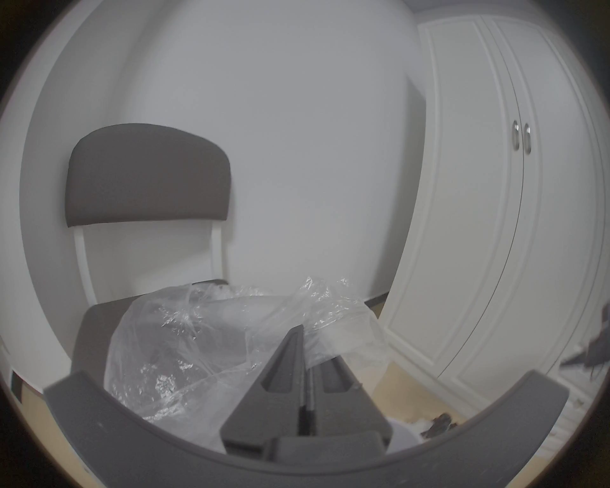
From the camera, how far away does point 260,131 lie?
41.6cm

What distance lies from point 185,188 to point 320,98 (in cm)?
53.6

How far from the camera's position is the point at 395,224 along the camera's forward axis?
92.5 cm

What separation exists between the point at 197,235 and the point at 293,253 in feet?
1.10

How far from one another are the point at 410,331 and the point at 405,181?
2.710 ft

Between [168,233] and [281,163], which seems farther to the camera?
[281,163]

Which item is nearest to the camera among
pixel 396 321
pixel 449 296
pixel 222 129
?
pixel 222 129

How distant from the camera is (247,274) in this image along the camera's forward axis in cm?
54.4

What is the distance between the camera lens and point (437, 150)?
48.0cm

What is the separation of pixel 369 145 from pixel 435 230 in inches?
18.10

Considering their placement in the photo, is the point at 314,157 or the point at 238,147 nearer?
the point at 238,147

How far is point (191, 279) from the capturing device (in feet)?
1.43

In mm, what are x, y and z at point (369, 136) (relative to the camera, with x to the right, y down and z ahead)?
(290, -482, 625)

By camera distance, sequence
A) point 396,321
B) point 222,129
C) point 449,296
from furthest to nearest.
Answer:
point 396,321 > point 449,296 > point 222,129

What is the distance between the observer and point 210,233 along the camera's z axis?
0.41 m

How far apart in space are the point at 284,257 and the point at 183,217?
364 mm

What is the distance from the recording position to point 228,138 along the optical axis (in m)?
0.38

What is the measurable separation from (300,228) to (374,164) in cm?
47.8

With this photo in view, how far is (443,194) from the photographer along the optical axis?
491 mm

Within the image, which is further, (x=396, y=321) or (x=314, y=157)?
(x=396, y=321)

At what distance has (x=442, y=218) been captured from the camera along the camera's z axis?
50.4cm

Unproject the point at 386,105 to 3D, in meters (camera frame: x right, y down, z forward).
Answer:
(0.411, -0.700, 0.617)

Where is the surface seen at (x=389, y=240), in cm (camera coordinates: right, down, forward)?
(51.8, -2.5, 94.1)
